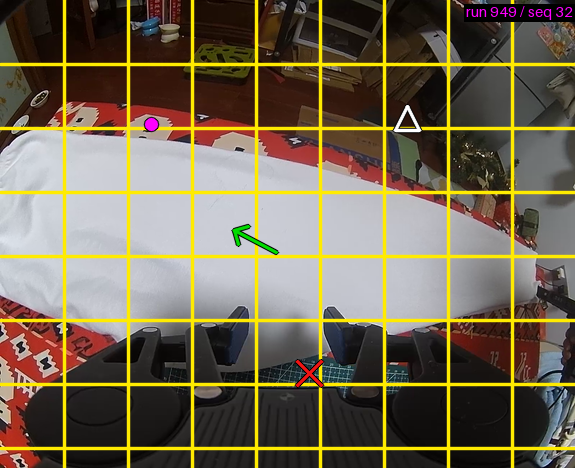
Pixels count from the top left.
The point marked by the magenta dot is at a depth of 29.5 cm.
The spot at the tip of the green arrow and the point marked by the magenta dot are 19.8 cm apart.
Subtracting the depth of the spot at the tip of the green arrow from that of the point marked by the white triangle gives 100.9 cm.
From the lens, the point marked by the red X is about 24.1 cm away.
